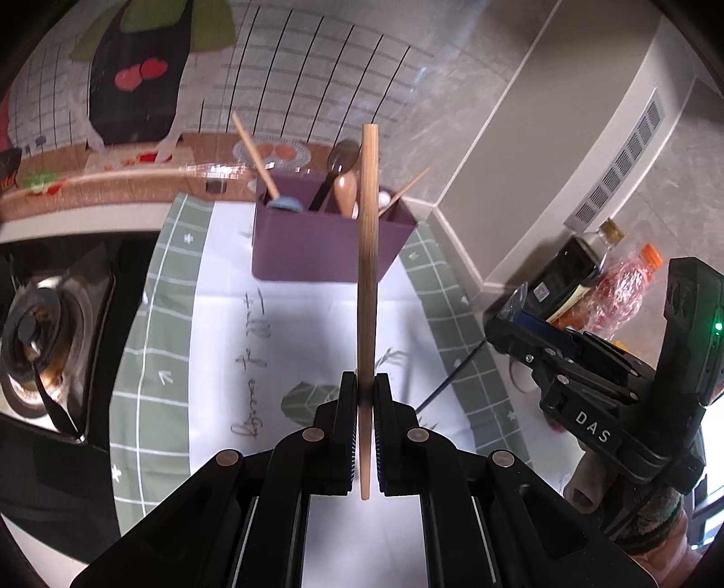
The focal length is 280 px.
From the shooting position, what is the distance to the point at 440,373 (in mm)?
334

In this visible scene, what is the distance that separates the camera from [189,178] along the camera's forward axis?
32.2 cm

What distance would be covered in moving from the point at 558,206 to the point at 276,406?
1.356 ft

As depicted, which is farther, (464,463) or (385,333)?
(385,333)

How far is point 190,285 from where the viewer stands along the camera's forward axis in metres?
0.27

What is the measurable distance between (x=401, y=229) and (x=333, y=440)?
0.28 meters

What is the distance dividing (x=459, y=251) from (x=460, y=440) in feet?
0.96

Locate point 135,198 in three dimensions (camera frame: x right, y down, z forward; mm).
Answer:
(-356, -168, 303)

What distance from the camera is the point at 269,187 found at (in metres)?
0.28

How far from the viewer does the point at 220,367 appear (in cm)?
24.0

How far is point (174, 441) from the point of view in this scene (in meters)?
0.18

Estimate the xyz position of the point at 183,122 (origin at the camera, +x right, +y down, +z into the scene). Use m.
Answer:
(-0.245, -0.249, 0.258)

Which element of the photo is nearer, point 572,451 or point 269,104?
point 269,104

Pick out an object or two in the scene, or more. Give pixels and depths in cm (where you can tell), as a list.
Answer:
- wooden chopstick [368, 272]
- gas stove [41, 339]
- purple utensil holder [317, 249]: 30.3 cm

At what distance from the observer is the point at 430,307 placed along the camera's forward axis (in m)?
0.40

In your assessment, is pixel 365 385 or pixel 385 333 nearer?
pixel 365 385

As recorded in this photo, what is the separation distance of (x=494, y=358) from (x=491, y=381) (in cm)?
6.0

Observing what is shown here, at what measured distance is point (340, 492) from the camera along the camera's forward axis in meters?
0.07
